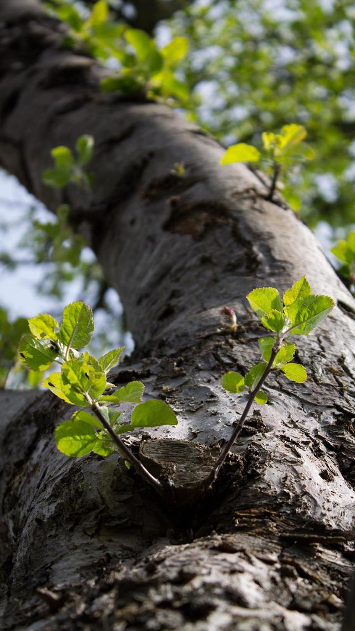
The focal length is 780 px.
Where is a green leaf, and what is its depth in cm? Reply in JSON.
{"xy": [76, 326], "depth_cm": 46.3}
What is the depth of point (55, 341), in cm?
47.0
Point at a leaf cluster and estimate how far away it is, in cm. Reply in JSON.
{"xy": [85, 382], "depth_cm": 43.9}
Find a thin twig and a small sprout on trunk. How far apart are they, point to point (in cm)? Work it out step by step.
Thin twig: at (241, 419), depth ≈ 44.9 cm
Small sprout on trunk: at (274, 344), depth ≈ 46.4 cm
Gap across the image ≈ 4.8 cm
Depth gap = 46.4 − 44.9 = 1.5 cm
Straight-line distance = √(gap across the image² + depth gap²) = √(4.8² + 1.5²) = 5.0 cm
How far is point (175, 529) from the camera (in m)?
0.441
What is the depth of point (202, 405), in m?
0.509
